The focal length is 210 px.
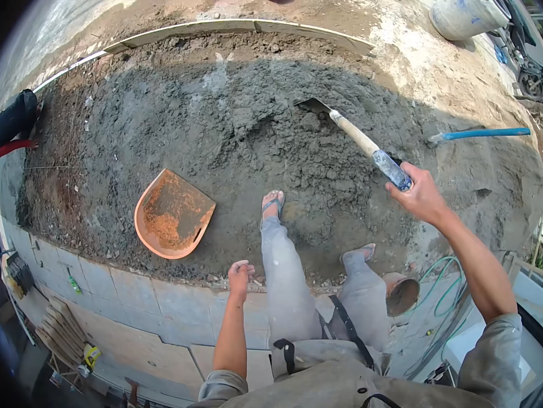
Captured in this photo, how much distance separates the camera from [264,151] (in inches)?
42.75

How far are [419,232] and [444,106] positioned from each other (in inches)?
36.02

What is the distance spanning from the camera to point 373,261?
120.2 cm

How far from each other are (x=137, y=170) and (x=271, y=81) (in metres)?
0.91

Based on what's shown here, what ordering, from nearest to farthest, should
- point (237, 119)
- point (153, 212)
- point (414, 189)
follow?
point (414, 189), point (237, 119), point (153, 212)

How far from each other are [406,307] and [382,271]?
0.33m

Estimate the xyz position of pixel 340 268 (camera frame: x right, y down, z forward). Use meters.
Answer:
(0.423, 0.399, 1.194)

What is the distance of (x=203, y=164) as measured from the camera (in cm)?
106.5

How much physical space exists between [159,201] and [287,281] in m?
0.90

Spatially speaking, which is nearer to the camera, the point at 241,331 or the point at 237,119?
the point at 241,331

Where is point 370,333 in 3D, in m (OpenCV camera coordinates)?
(0.269, 0.367, 0.456)

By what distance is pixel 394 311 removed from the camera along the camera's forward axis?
1089 millimetres

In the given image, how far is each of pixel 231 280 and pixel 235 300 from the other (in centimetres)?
7.8

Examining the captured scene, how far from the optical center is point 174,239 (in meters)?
1.10

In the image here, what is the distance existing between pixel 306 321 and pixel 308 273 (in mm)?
764

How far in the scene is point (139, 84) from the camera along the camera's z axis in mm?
948

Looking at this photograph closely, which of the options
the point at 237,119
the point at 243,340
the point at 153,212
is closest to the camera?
the point at 243,340

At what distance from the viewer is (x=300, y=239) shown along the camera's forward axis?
3.798 ft

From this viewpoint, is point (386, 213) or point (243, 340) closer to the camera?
point (243, 340)

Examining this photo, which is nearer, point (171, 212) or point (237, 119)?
point (237, 119)

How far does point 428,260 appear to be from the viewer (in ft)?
4.17

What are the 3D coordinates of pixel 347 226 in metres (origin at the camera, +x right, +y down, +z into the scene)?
(0.448, 0.133, 1.183)

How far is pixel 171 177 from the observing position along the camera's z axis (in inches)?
41.45
